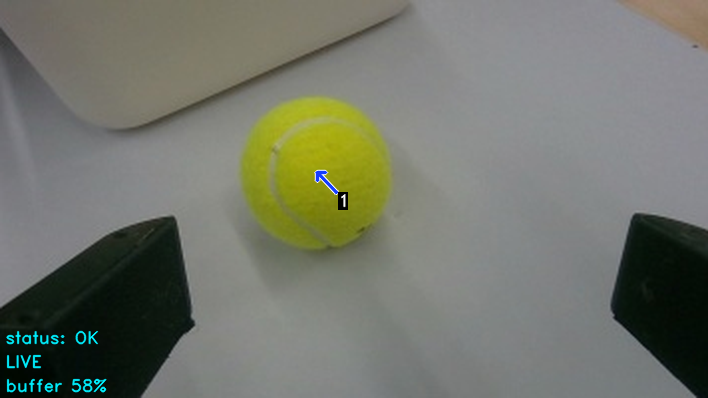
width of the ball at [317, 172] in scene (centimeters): 6.2
